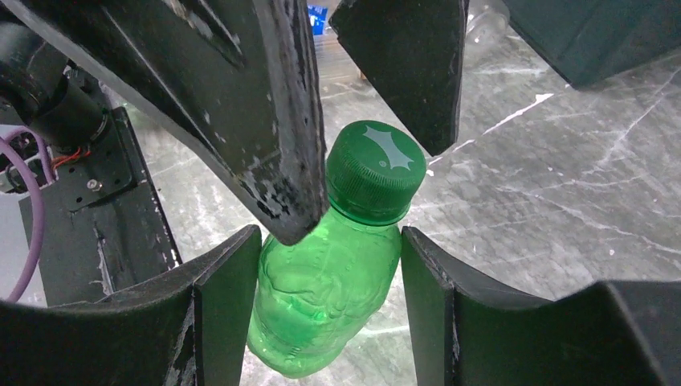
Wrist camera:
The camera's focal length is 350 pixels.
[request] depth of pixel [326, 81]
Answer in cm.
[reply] 41.2cm.
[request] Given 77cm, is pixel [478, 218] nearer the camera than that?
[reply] Yes.
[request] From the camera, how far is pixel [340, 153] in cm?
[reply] 10.4cm.
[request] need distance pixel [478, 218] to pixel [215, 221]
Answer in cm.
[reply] 25.7cm.
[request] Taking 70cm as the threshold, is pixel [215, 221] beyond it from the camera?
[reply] No.
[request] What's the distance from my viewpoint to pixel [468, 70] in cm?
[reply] 41.1cm.
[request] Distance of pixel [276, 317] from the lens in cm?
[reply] 12.8cm.
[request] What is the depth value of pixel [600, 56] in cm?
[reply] 34.6cm.
